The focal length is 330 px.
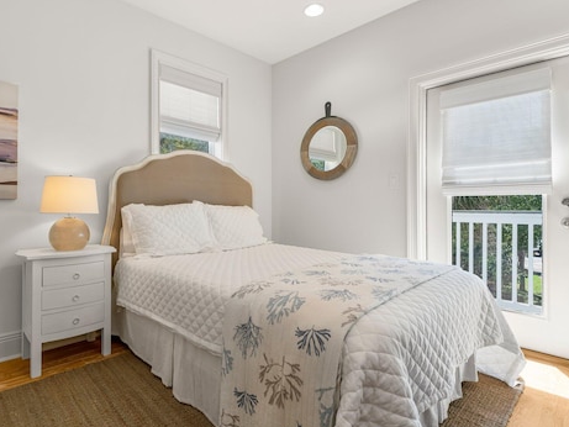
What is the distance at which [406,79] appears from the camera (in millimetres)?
2825

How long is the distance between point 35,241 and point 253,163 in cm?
217

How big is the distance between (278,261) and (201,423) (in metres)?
0.94

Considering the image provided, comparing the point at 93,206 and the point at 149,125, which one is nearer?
the point at 93,206

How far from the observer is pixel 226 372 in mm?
1282

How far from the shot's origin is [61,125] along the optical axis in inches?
83.2

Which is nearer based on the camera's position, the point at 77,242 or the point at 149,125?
the point at 77,242

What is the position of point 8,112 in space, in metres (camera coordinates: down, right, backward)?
(-0.63, -1.72, -1.85)

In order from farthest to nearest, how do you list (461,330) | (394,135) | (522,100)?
1. (394,135)
2. (522,100)
3. (461,330)

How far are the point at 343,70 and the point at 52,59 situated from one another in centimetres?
241

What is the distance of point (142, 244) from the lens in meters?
2.16

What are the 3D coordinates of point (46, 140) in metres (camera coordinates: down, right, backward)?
(-0.49, -1.61, -2.04)

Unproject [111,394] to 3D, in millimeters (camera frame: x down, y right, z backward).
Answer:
(913, -879, -1617)

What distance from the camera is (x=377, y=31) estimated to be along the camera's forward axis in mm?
2967

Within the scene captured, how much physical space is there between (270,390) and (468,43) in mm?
2656

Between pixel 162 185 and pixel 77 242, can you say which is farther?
pixel 162 185

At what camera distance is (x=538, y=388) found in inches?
78.4

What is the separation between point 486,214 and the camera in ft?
8.53

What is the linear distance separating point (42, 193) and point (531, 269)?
10.7 ft

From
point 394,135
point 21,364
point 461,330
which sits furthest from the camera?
point 394,135

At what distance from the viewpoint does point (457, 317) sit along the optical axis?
4.99 feet

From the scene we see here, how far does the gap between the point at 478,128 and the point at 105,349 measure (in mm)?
2966

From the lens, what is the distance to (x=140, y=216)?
2.23 metres
